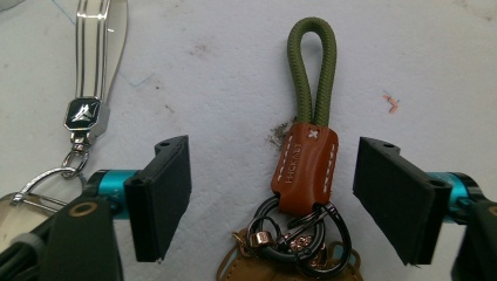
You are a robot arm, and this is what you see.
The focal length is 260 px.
how wide the tan leather tag near x=303, y=178 is? Tell me briefly. Answer: About 2.3 centimetres, judging by the image.
Camera-to-tan leather tag near x=303, y=178 range? Tell me briefly. Answer: Roughly 10.1 centimetres.
Sanity check: how long is the tan leather tag near x=303, y=178 really? Tell me briefly. Answer: 3.9 centimetres.
